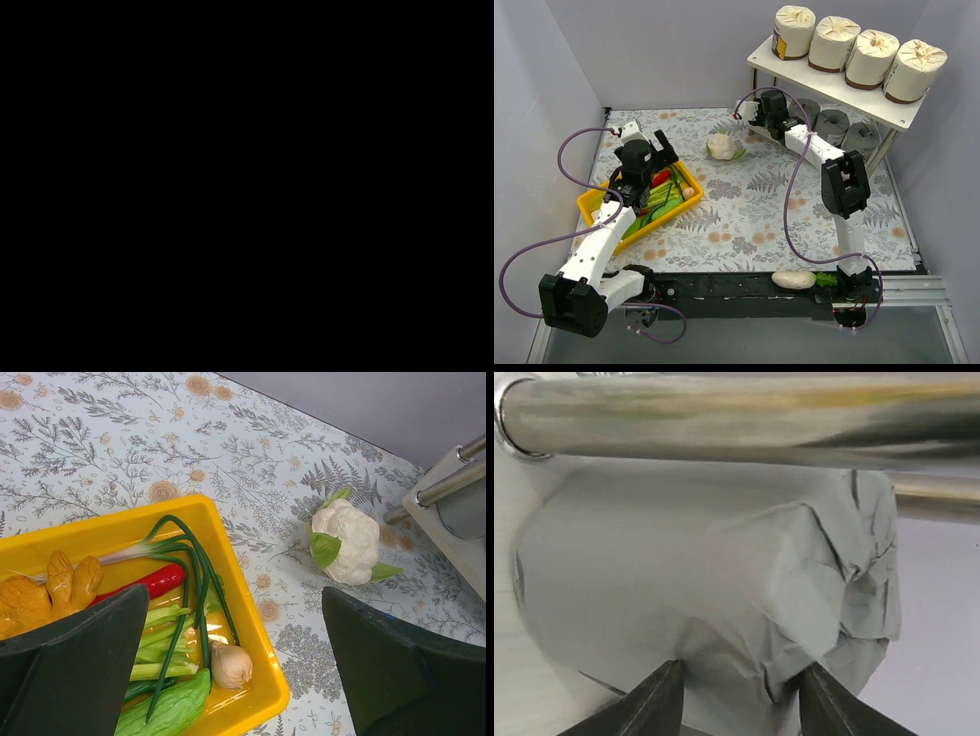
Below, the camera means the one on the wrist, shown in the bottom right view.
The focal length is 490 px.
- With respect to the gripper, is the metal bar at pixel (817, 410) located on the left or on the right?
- Right
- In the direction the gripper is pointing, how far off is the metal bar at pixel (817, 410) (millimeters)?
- 18 mm
